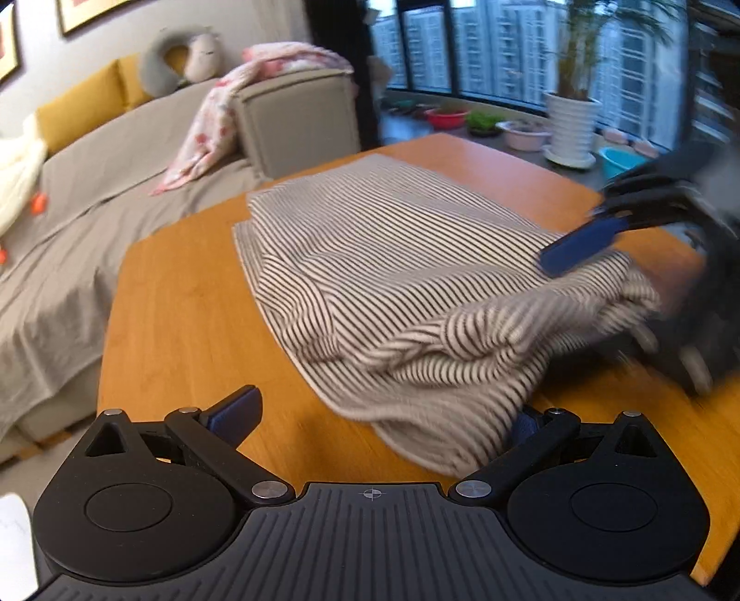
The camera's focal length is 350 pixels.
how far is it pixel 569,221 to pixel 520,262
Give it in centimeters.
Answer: About 15.4 centimeters.
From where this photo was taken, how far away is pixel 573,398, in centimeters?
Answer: About 16.6 centimeters.
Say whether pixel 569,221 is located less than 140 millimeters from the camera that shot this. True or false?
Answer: False.
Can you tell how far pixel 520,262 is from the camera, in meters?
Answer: About 0.198 meters.
